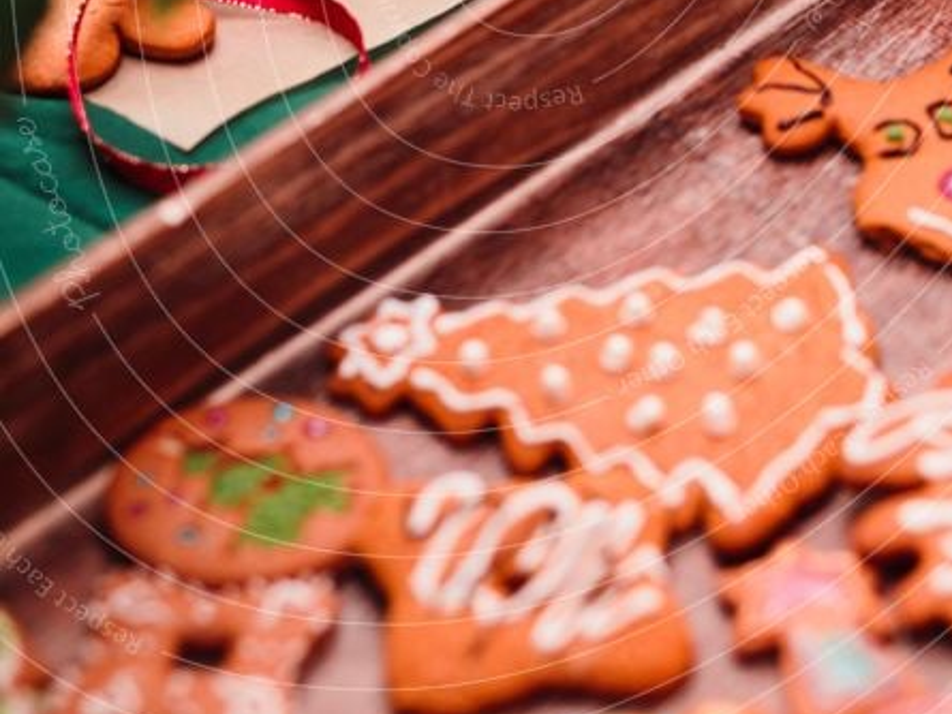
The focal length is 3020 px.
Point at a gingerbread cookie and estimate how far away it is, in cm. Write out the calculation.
Location: (647, 383)
Edges: (339, 362), (882, 400)
Apparent size = √((882 − 339)² + (400 − 362)²) = 544 px
Real size ≈ 13.4 cm
Distance = focal length × real size ÷ apparent size = 3020 × 13.4 ÷ 544 = 74.4 cm
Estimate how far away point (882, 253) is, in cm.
77.0
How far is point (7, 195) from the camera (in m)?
0.823
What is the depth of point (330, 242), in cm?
76.3
